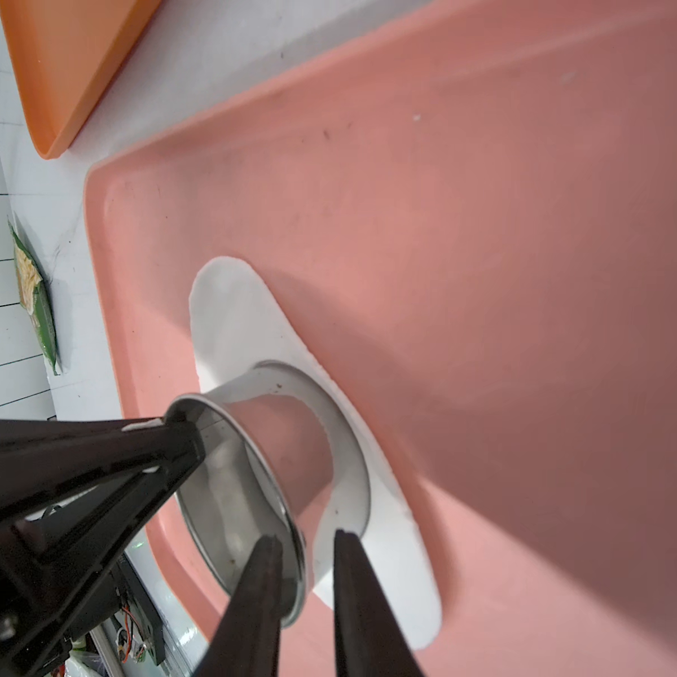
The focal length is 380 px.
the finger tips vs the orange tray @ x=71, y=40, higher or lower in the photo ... lower
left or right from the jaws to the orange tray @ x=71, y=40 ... left
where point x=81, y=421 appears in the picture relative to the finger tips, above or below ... above
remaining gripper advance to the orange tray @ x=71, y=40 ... 209 mm
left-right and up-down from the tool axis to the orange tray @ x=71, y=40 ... left by 143 mm, then up by 136 mm
